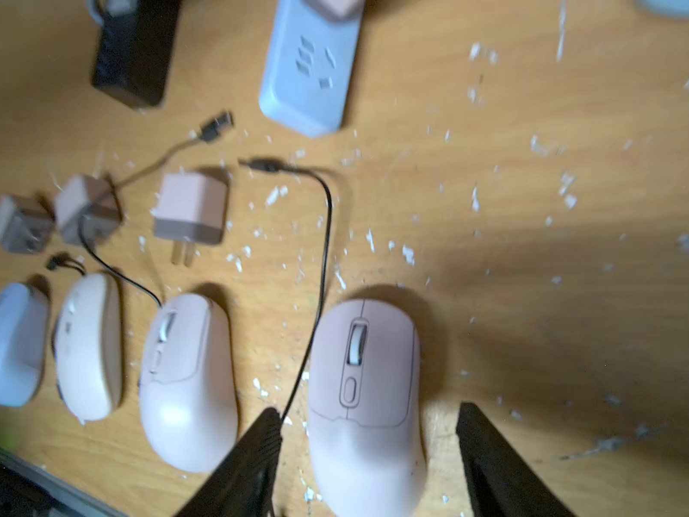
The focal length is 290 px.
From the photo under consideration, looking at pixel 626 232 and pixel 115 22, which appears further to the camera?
pixel 115 22

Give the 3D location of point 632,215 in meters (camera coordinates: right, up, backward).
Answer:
(0.131, 0.018, -0.123)

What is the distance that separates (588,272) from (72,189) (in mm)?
374

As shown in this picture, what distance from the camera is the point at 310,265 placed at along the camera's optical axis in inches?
7.44

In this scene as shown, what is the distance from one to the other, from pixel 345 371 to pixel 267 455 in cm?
5.0

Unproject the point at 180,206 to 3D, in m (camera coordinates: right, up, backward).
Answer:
(-0.110, 0.033, -0.204)

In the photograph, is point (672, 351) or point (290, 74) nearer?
point (672, 351)

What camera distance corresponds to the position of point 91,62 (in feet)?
1.041

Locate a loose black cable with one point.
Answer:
[326,250]

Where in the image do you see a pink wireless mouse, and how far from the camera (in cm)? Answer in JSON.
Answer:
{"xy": [364, 381], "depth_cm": 13.2}

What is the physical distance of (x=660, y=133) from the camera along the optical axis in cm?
12.1

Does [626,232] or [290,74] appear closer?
[626,232]

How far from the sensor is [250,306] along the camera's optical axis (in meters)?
0.205

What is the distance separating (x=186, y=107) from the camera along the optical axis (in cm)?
25.1

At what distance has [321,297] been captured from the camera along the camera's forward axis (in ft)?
0.589

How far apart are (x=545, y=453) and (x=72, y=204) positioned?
0.367 metres

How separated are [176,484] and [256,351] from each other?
11.4 cm

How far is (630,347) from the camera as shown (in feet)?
0.391

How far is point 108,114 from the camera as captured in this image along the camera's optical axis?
29.6cm
